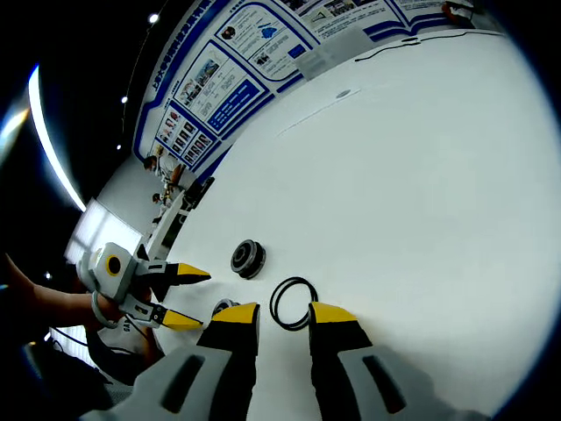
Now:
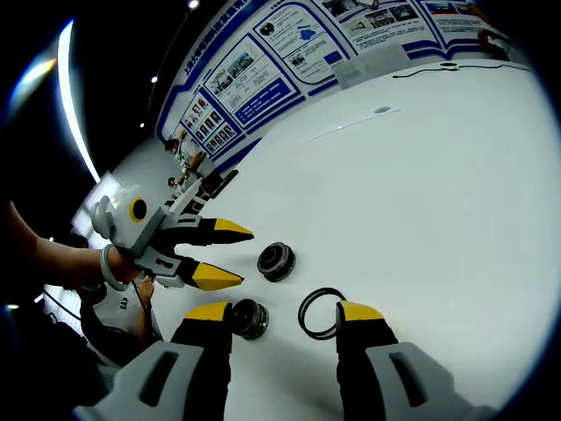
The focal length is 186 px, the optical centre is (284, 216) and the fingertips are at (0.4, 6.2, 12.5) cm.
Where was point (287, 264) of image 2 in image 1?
[256, 259]
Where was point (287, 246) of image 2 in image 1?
[255, 243]
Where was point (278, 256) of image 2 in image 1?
[247, 253]
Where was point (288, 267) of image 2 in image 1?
[259, 262]
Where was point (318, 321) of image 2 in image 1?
[290, 312]
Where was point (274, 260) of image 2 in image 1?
[244, 257]
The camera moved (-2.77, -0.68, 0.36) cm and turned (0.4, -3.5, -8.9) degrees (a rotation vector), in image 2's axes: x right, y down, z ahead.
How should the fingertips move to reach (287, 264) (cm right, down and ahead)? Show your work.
Same point in image 1: (256, 259)
Lens distortion: small
Corrected for the turn = (256, 259) rotated by (-0.4, 3.5, 8.9) degrees = (261, 256)
Parallax in x = 261 - 287 = -26 px
Pixels from centre = 261 - 284 = -23 px
Depth = (focal length * move right - pixels from centre * move ahead) / parallax = (186 * (-2.77) - (-23) * 0.36) / (-26) = (-515.22 - (-8.28)) / (-26) = -506.94 / (-26) = 19.5 cm
Right of the camera = (x - centre x) * depth / focal length = (287 - 284) * 19.5 / 186 = 0.3 cm
Down from the camera = (y - centre y) * depth / focal length = (264 - 216) * 19.5 / 186 = 5.0 cm
Offset = (right, down, depth) - fingertips = (0.3, 5.0, 19.5) - (0.4, 6.2, 12.5) = (-0.1, -1.2, 7.0) cm
Between the fingers? no
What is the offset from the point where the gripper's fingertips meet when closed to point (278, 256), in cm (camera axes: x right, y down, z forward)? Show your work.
Same point in image 1: (247, 253)
Lens distortion: small
Corrected for the turn = (247, 253) rotated by (-0.4, 3.5, 8.9) degrees = (253, 249)
Parallax in x = 253 - 278 = -25 px
Pixels from centre = 253 - 284 = -31 px
Depth = (focal length * move right - pixels from centre * move ahead) / parallax = (186 * (-2.77) - (-31) * 0.36) / (-25) = (-515.22 - (-11.16)) / (-25) = -504.06 / (-25) = 20.2 cm
Right of the camera = (x - centre x) * depth / focal length = (278 - 284) * 20.2 / 186 = -0.7 cm
Down from the camera = (y - centre y) * depth / focal length = (256 - 216) * 20.2 / 186 = 4.3 cm
Offset = (right, down, depth) - fingertips = (-0.7, 4.3, 20.2) - (0.4, 6.2, 12.5) = (-1.1, -1.9, 7.7) cm
Between the fingers? no
